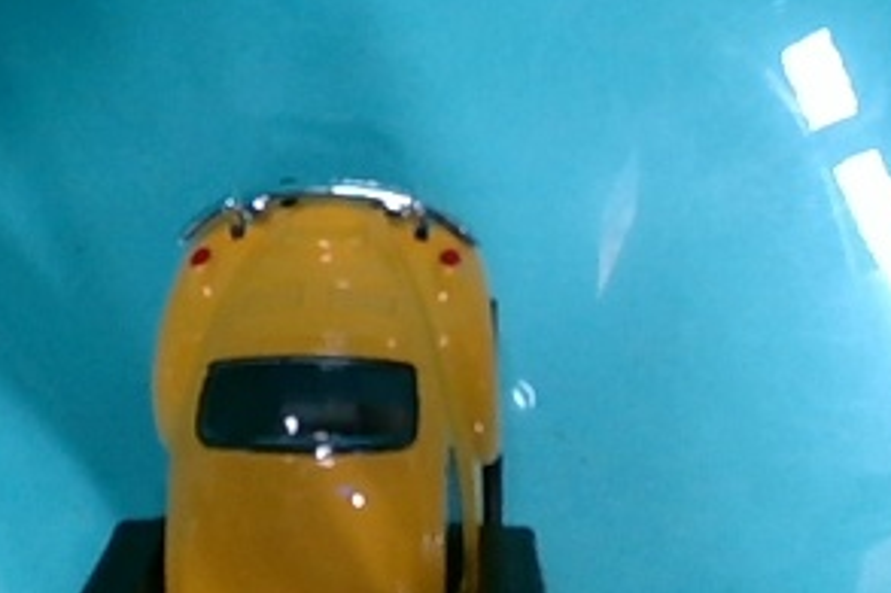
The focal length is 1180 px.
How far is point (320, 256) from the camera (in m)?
0.154
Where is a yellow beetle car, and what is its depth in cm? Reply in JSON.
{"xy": [323, 381], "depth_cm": 14.4}
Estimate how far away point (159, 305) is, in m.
0.183
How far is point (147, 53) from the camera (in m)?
0.172
